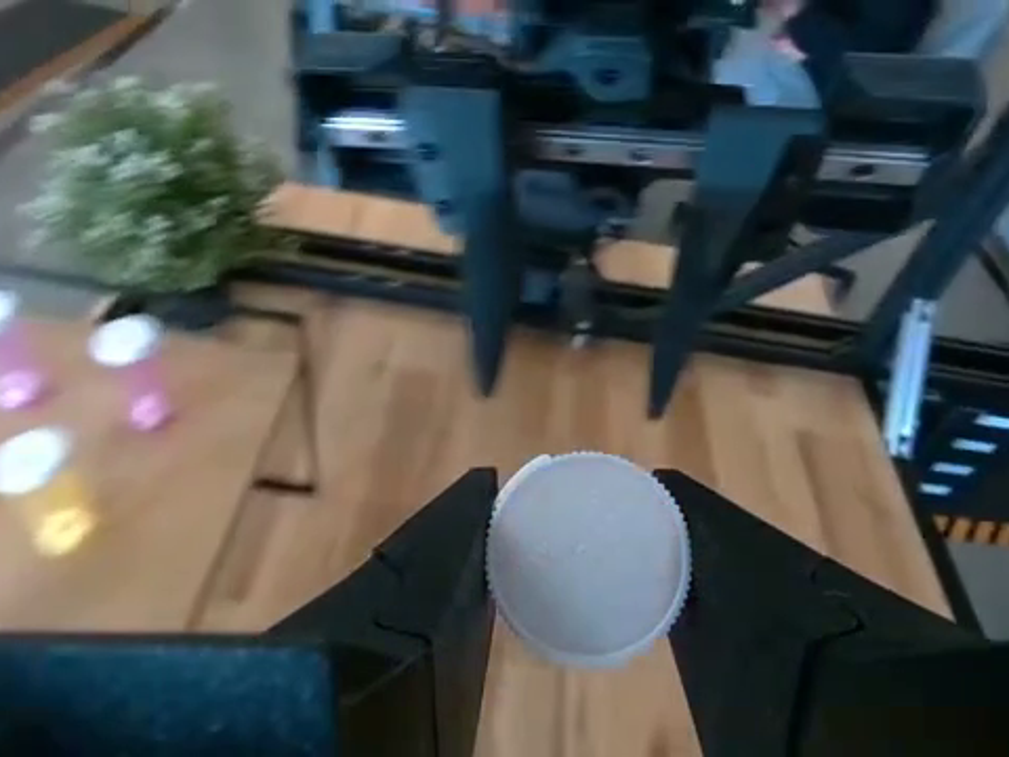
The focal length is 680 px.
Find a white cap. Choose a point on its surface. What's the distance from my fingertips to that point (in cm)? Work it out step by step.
Where the fingertips would meet: pixel (586, 503), depth ≈ 11.0 cm
White cap: pixel (587, 537), depth ≈ 8.2 cm
Ahead = object depth - fingertip depth = 8.2 - 11.0 = -2.8 cm
Right of the fingertips ≈ -0.2 cm
Down from the fingertips ≈ -0.1 cm
Distance = sqrt(ahead^2 + right^2 + down^2) = sqrt((-2.8)^2 + (-0.2)^2 + (-0.1)^2) = 2.8 cm
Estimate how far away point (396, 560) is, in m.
0.07
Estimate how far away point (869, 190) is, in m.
0.21
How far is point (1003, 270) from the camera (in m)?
2.42
